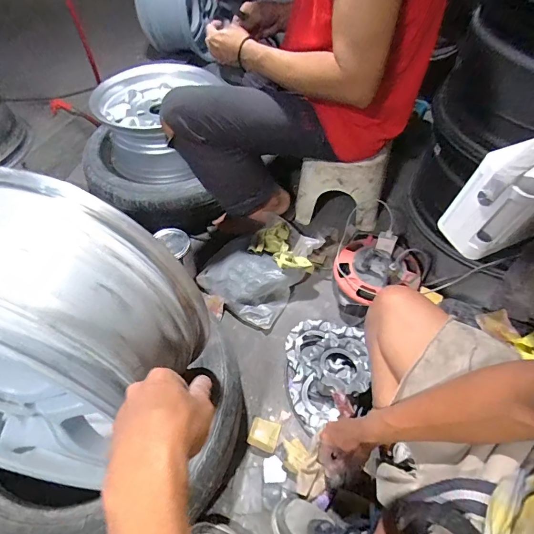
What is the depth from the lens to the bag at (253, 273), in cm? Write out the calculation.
Opposite edges: (288, 224), (228, 310)
Actual size across the view ≈ 26.8 cm
Size in the image = √((288 - 228)² + (310 - 224)²) = 105 px
Focal length ≈ 370 px
Distance from the camera = focal length × actual size / size in the image = 370 × 26.8 / 105 = 94.4 cm
